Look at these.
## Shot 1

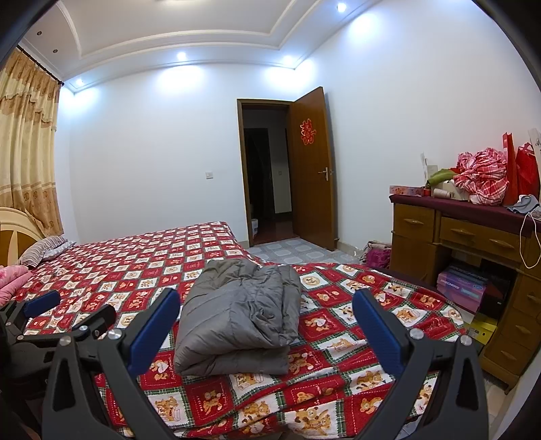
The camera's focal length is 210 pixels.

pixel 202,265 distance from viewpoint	0.80 m
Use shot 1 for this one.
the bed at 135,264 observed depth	0.82 m
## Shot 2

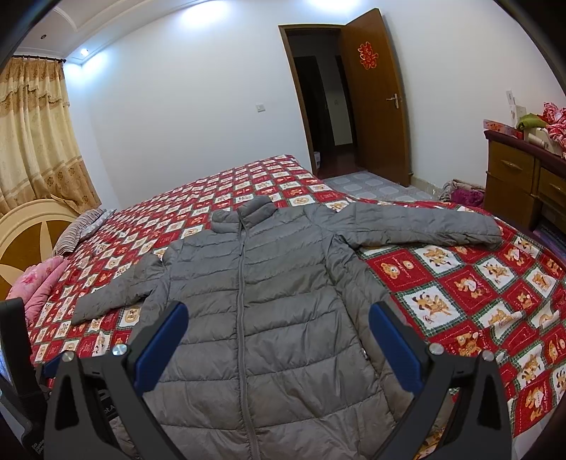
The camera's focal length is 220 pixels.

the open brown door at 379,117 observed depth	1.92 m
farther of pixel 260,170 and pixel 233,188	Pixel 260,170
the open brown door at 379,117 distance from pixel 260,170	1.72 m
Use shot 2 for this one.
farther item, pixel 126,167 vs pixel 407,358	Pixel 126,167
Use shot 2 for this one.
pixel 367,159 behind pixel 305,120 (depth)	0.36 m
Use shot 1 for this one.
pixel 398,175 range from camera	1.42 m
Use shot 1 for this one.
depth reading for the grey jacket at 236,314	0.31 m
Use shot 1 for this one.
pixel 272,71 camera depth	2.37 m
